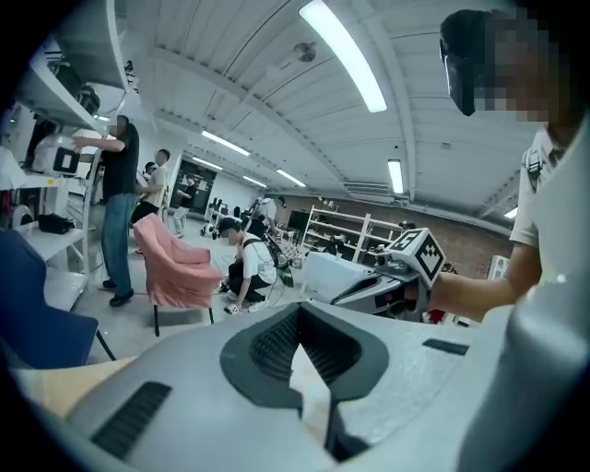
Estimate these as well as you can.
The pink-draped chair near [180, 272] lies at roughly 0.77 m from the camera.
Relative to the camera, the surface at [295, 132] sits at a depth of 2.35 m.
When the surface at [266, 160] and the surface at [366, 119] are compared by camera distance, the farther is the surface at [266, 160].
